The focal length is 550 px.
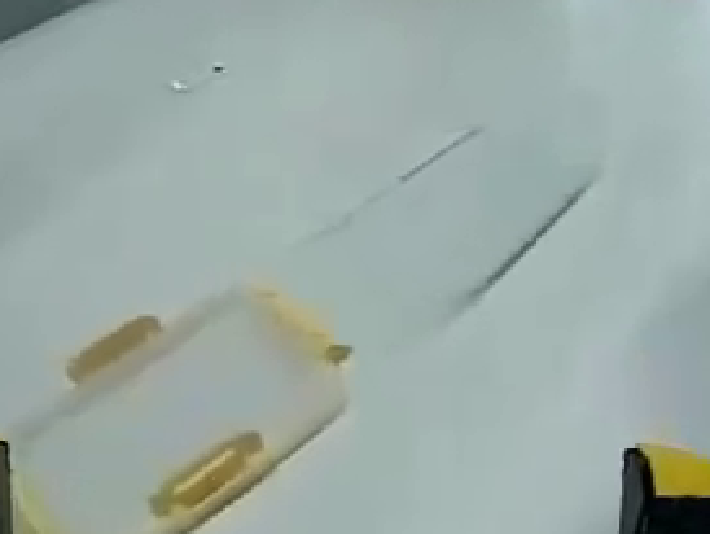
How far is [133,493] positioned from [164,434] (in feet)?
0.12

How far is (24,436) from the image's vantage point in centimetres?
26.4

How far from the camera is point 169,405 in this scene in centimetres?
27.8

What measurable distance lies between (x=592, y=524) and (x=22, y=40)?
109.3cm

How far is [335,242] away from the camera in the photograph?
359mm

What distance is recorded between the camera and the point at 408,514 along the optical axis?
0.23 m

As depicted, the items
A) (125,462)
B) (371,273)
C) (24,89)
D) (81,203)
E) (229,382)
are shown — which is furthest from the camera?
(24,89)

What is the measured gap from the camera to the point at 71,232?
0.39 metres

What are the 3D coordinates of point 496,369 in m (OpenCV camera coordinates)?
(0.074, 0.055, 0.280)

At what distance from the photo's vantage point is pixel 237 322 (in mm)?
316

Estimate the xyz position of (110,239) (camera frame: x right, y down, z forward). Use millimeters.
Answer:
(-183, -17, 382)

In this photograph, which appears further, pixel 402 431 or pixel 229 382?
pixel 229 382

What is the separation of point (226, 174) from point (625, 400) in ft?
1.08

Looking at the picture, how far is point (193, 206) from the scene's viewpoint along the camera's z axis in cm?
40.0

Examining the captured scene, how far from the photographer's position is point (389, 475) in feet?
0.80

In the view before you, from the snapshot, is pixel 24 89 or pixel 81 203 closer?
pixel 81 203

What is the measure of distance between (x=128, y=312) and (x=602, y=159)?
1.193 ft

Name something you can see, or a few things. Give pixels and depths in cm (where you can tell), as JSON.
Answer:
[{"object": "counter", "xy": [537, 309], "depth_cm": 30.3}, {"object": "clear container", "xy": [180, 431]}]
